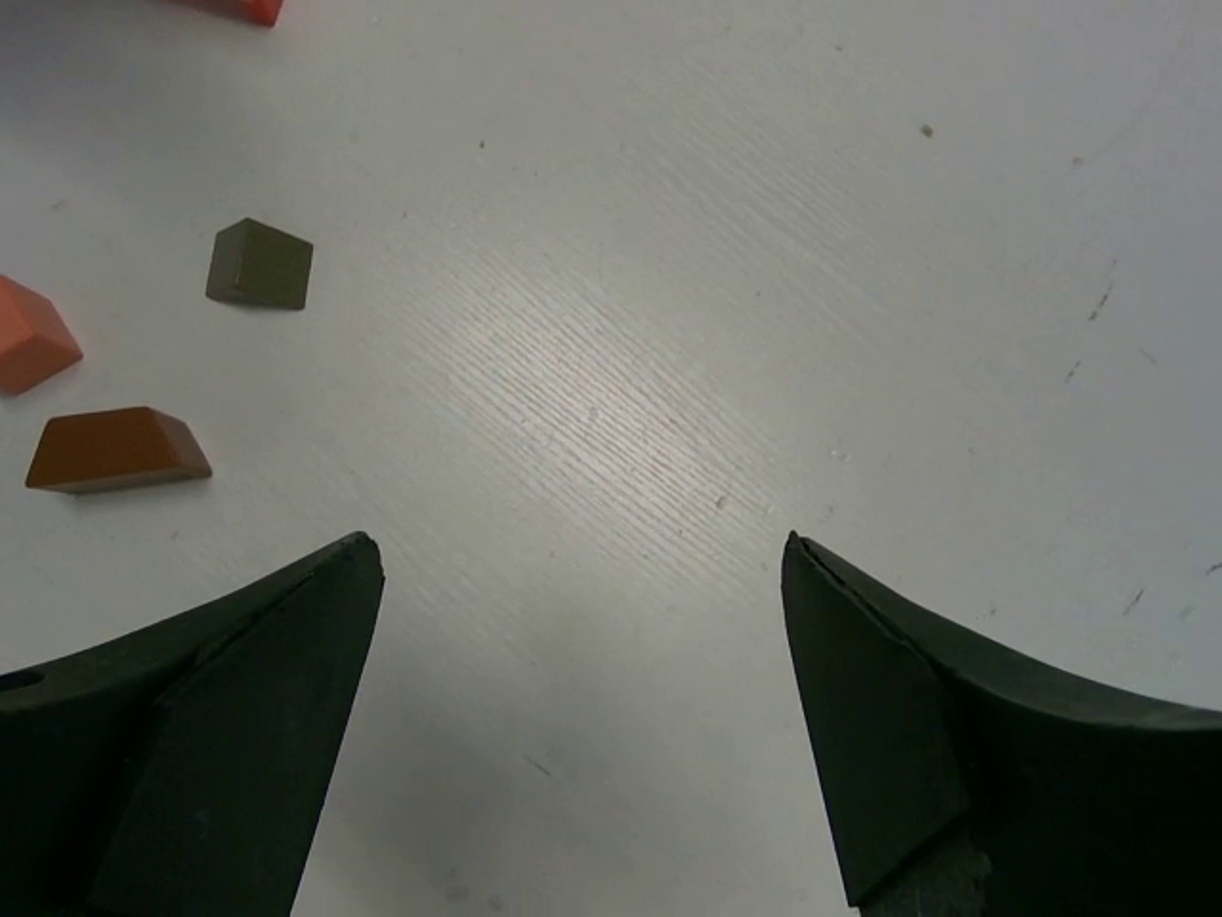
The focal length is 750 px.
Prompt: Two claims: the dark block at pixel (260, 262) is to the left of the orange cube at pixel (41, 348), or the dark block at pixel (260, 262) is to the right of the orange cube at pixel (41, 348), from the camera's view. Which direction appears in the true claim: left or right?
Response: right

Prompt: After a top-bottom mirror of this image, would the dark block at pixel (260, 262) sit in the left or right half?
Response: left

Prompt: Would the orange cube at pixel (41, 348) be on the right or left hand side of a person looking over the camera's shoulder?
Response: left

